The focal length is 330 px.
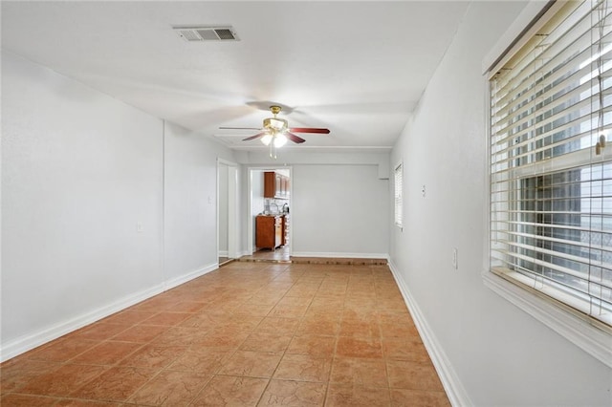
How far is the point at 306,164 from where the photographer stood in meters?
7.36

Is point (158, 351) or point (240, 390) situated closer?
point (240, 390)

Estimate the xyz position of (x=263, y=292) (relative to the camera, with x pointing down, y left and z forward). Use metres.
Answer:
(1.23, 0.58, 4.46)

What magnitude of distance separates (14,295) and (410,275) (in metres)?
3.84

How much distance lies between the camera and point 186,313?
360cm

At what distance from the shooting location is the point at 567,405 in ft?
3.10

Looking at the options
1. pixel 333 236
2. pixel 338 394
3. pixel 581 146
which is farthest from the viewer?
pixel 333 236

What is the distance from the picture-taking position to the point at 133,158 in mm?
3902

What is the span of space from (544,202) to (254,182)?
24.3 ft

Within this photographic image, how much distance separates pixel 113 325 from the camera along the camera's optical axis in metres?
3.25

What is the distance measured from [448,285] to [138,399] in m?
2.14

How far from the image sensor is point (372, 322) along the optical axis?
3326 mm

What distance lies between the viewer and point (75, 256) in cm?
312

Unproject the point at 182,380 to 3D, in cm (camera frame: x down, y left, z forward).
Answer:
(122, 85, 224)

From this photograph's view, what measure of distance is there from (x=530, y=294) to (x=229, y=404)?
1.76 m

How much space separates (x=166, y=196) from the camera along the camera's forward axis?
4535 mm

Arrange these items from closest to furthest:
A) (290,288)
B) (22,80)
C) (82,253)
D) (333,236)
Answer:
(22,80), (82,253), (290,288), (333,236)

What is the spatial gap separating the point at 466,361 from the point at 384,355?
2.87ft

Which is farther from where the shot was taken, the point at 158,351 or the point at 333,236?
the point at 333,236

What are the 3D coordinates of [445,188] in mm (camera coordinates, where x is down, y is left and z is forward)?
(-107, -1002, 2342)

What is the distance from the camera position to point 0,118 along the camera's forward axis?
2.47 metres

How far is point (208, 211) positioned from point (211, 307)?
2250 mm

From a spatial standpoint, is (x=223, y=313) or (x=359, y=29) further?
(x=223, y=313)
